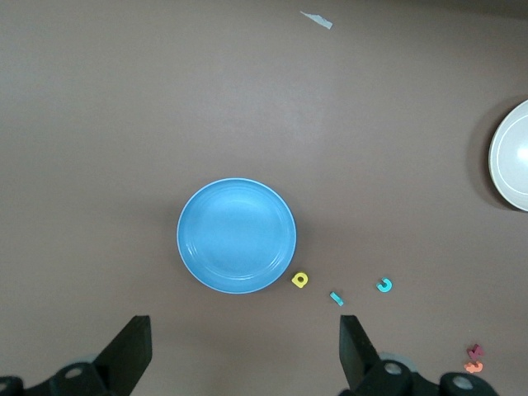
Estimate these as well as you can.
tcp to the empty blue plate at pixel (198, 256) along the approach axis, how far
Tell me briefly.
Close to 382 millimeters.
L/R offset to the empty blue plate at pixel (198, 256) from the tips? Tell me briefly.
Close to 108 millimeters left.
